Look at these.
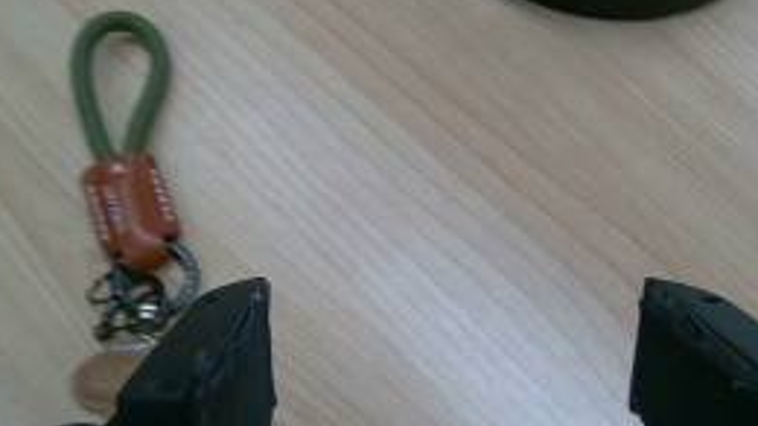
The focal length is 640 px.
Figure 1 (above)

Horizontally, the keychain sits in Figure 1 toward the left.
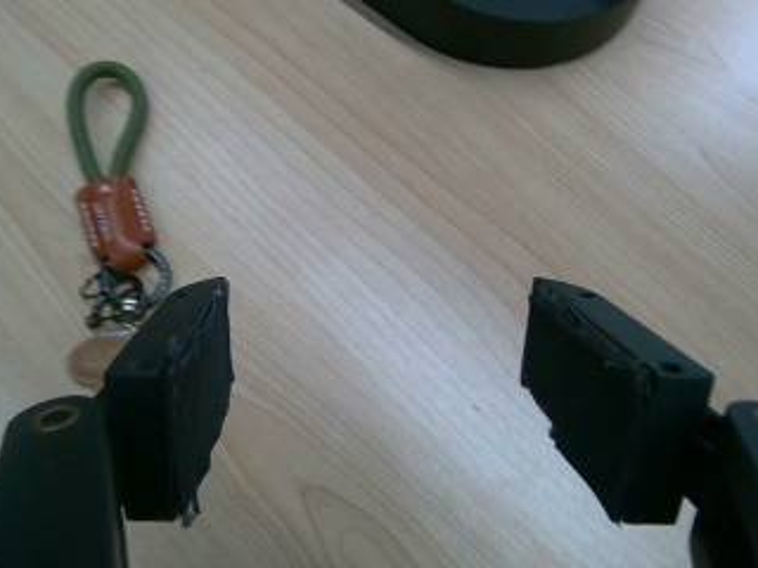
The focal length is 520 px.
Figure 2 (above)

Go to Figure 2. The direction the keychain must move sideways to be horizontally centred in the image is right.
